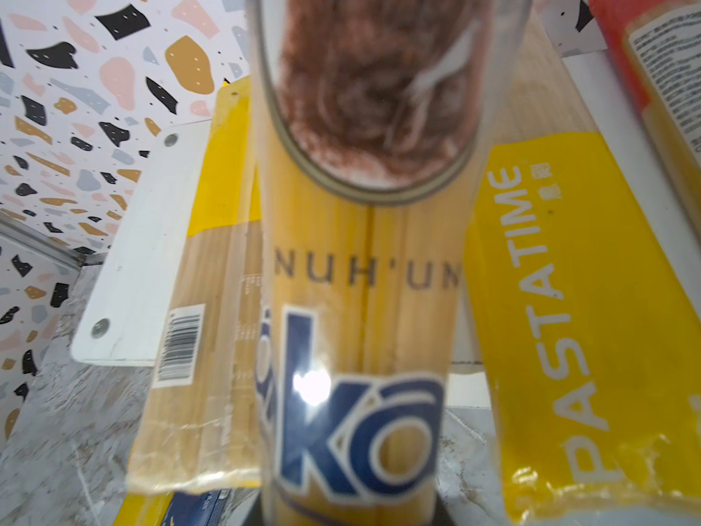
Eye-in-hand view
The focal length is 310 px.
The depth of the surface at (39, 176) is 0.54 m.
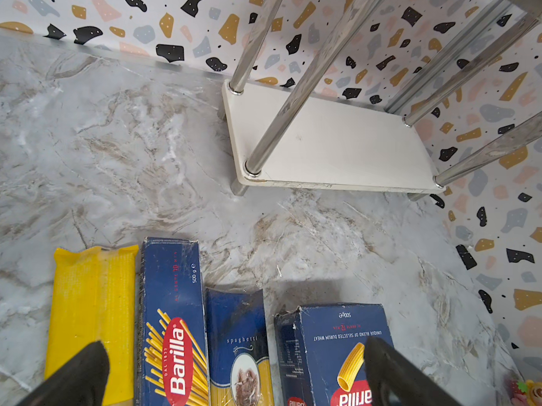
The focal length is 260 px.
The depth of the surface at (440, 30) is 0.66 m.
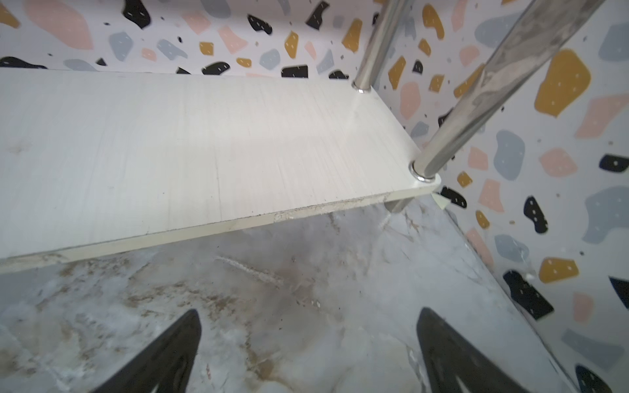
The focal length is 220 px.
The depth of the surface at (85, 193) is 0.16 m.
